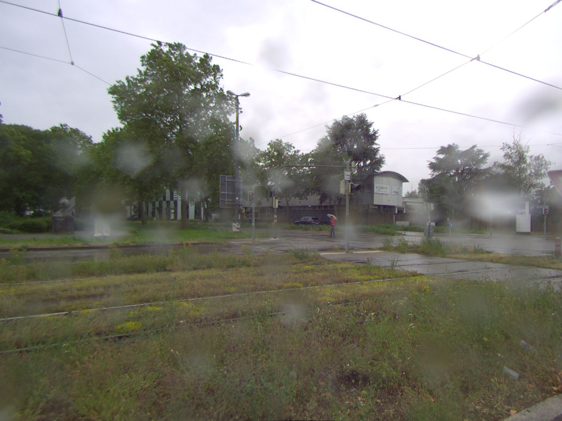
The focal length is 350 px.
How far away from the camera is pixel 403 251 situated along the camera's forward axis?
13845 millimetres

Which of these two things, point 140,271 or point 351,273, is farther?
point 140,271

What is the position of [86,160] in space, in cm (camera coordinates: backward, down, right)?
(-4993, -659, -2676)

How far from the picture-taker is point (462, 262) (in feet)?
34.3

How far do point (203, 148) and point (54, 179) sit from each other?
88.4ft

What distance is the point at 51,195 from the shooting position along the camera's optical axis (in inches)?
1886

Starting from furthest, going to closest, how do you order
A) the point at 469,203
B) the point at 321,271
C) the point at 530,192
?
the point at 469,203 → the point at 321,271 → the point at 530,192

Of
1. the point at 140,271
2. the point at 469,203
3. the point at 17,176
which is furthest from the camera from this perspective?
the point at 469,203

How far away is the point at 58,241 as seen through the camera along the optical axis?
15031mm

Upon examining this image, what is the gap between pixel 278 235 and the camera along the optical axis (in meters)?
27.1

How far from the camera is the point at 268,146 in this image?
191ft

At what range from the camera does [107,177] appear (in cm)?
3949

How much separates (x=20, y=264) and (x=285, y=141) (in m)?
51.1

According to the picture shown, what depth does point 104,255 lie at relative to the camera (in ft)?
30.1

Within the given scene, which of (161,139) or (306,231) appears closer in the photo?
(161,139)

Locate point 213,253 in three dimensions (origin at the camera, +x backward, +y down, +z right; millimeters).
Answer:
(-10597, 1261, -2032)

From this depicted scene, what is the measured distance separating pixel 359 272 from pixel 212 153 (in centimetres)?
2449

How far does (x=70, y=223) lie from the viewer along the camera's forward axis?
3223 cm

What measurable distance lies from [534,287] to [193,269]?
758cm

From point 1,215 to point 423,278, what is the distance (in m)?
47.7

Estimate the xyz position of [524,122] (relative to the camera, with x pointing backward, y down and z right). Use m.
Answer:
(-4.46, -1.14, 3.28)

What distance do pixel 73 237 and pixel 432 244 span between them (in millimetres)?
17156

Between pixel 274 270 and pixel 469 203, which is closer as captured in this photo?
pixel 274 270
